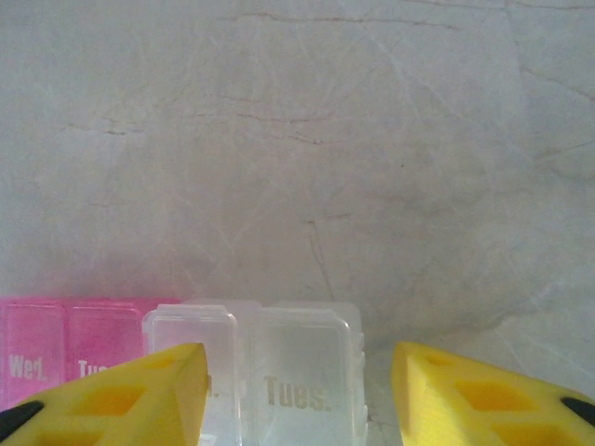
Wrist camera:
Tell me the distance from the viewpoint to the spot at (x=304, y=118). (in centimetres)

11.0 centimetres, roughly.

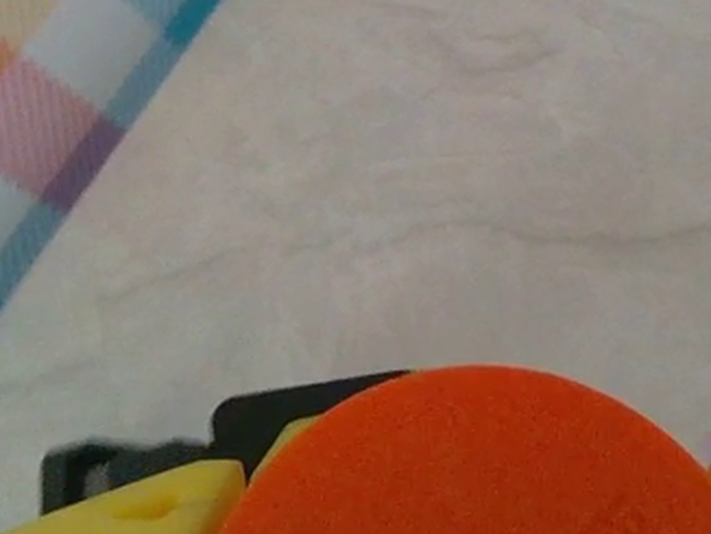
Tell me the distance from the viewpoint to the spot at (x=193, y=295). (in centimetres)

56.5 centimetres, roughly.

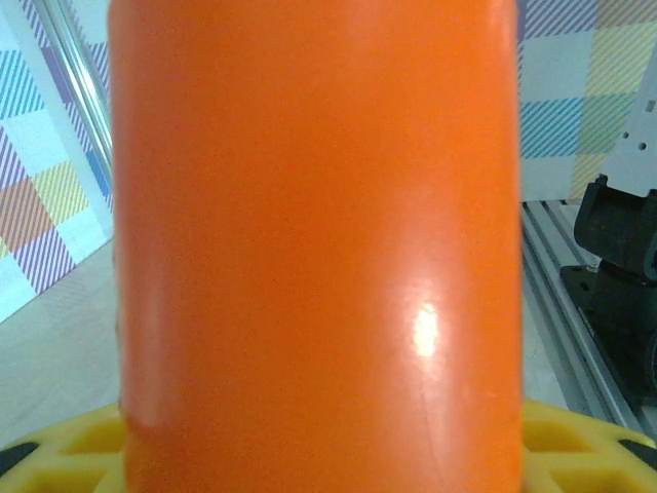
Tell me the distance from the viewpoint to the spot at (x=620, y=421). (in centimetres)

31.2 centimetres, roughly.

